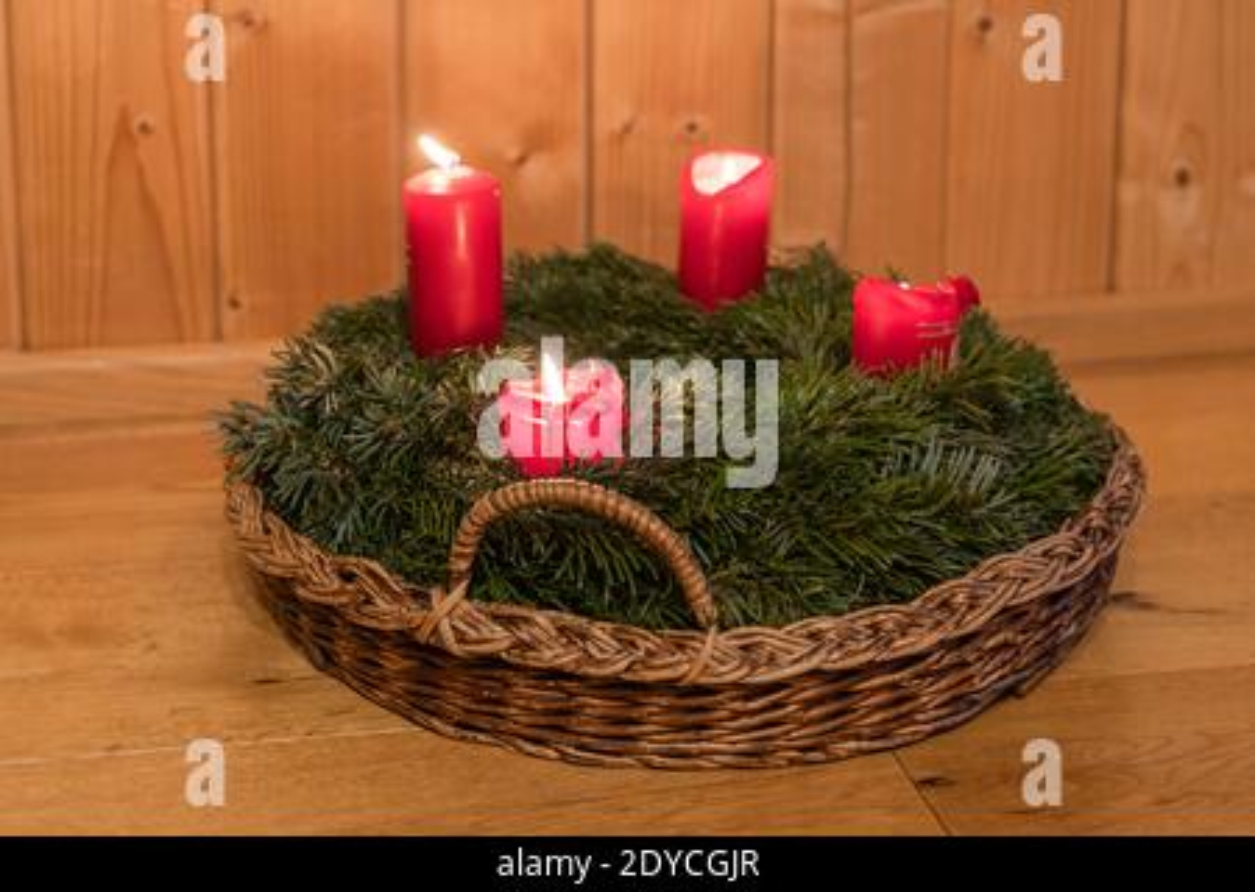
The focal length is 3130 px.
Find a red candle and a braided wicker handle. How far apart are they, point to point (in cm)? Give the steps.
Red candle: pixel (453, 255), depth ≈ 213.5 cm
Braided wicker handle: pixel (587, 505), depth ≈ 182.7 cm
Offset in the image plane ≈ 19.1 cm
Depth offset = 213.5 - 182.7 = 30.8 cm
Total distance = sqrt(offset in the image plane^2 + depth offset^2) = sqrt(19.1^2 + 30.8^2) = 36.2 cm
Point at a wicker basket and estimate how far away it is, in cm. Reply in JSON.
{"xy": [681, 670], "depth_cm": 182.2}
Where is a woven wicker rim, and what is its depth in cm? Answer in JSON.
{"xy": [679, 648], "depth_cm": 183.6}
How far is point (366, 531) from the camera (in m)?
1.957
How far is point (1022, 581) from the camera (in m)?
1.896
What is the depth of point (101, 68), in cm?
239.8
